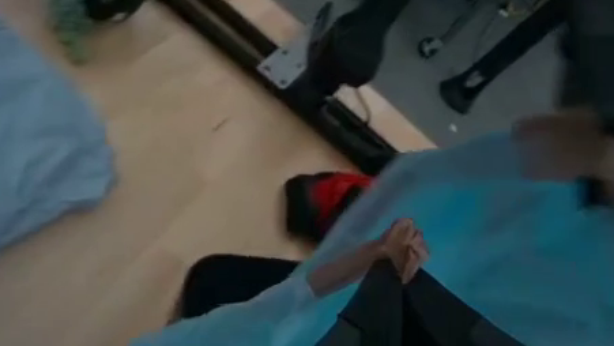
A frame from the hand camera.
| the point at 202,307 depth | 0.24 m. |
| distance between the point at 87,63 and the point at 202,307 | 0.43 m. |
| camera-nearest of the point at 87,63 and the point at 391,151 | The point at 87,63. |
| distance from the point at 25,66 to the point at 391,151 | 0.48 m. |
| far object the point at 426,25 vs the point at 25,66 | The point at 426,25. |
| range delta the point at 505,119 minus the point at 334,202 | 2.20 m. |
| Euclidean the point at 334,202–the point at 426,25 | 2.58 m. |
